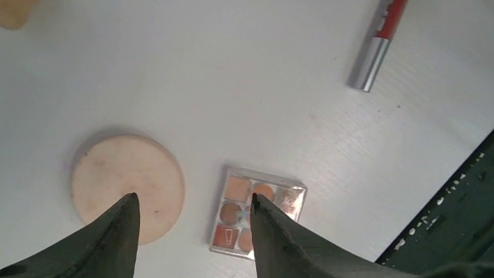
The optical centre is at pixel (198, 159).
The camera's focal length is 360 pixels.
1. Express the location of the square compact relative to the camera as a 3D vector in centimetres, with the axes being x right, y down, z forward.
(3.9, 1.9, 29.0)
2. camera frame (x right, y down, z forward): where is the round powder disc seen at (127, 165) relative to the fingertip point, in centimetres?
(-5.4, -1.3, 12.9)
